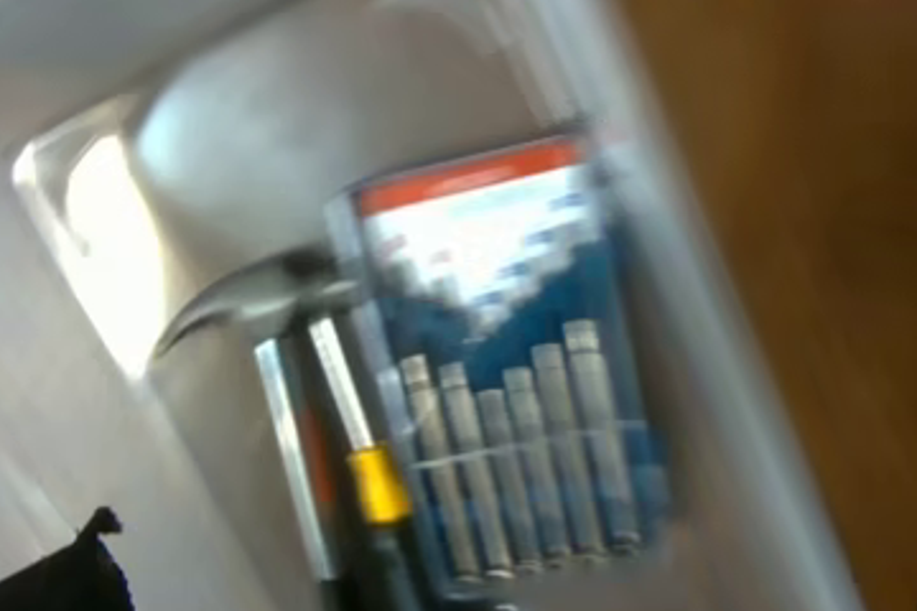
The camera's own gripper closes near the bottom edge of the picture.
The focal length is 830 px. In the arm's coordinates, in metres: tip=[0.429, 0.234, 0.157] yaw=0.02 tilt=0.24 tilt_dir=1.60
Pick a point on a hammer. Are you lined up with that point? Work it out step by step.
Hammer: pixel (284, 294)
Spot straight below the gripper: (521, 317)
Error right in the picture: about -0.075 m
Error up in the picture: about 0.006 m
Picture right, in the arm's axes = (cos(yaw), sin(yaw)) = (cos(0.02), sin(0.02)) = (1.000, 0.020)
Picture up, in the arm's axes = (-sin(yaw), cos(yaw)) = (-0.020, 1.000)
Move = error right * picture right + error up * picture up = -0.075 * (1.000, 0.020) + 0.006 * (-0.020, 1.000) = (-0.075, 0.005) m
Goal = tip + move = (0.429, 0.234) + (-0.075, 0.005) = (0.354, 0.239) m
Length of the move = sqrt((-0.075)^2 + 0.005^2) = 0.075 m
Lined up (within 0.02 m)? 0.075 >= 0.02, so no
